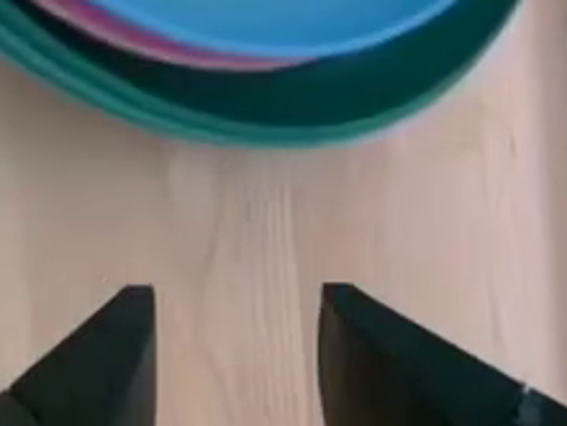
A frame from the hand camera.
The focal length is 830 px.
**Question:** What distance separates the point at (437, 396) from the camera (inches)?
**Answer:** Around 3.0 inches

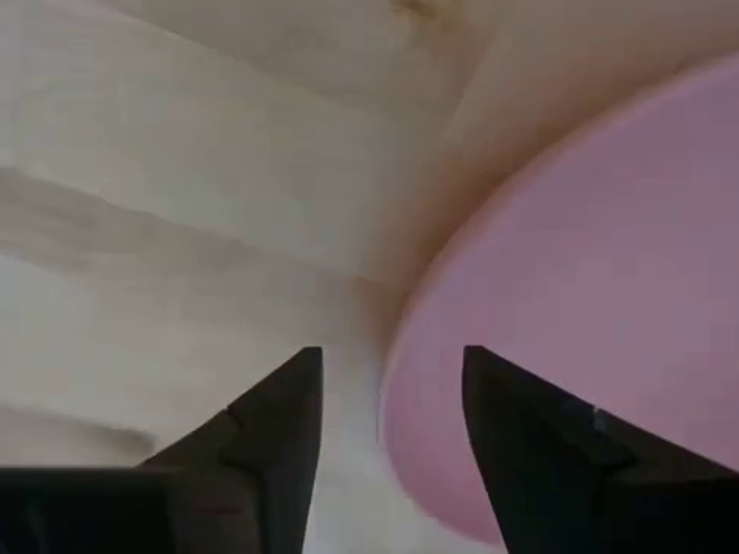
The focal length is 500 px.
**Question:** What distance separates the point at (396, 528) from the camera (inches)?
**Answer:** Around 10.0 inches

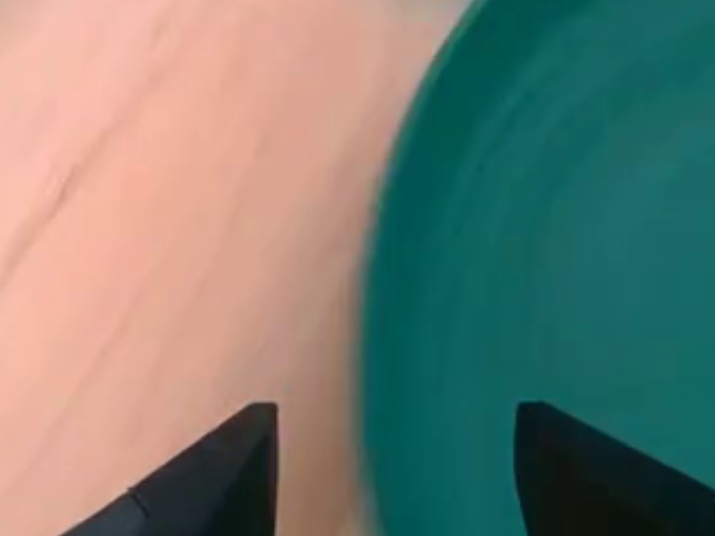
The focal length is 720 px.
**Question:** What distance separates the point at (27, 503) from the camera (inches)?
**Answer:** Around 5.6 inches

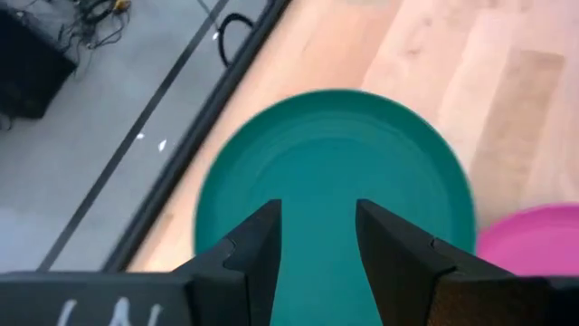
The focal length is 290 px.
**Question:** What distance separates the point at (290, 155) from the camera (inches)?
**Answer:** Around 12.7 inches

